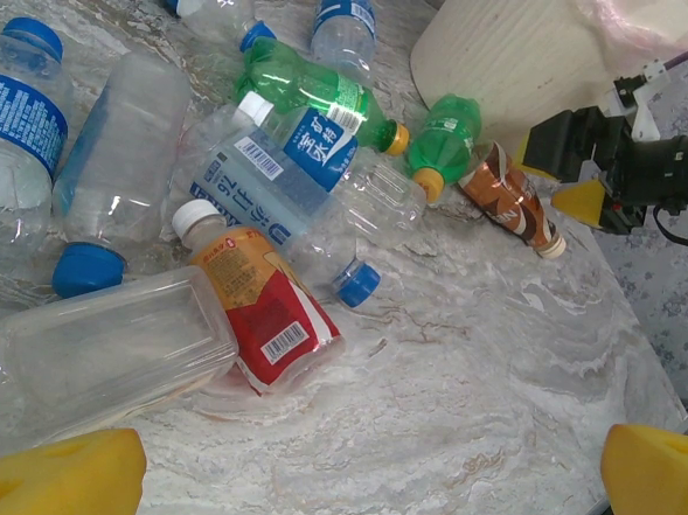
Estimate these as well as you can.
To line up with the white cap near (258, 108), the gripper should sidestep left.
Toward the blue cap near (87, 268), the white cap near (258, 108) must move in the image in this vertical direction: down.
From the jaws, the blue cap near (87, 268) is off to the left as seen in the photo.
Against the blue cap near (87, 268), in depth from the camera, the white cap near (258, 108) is farther.
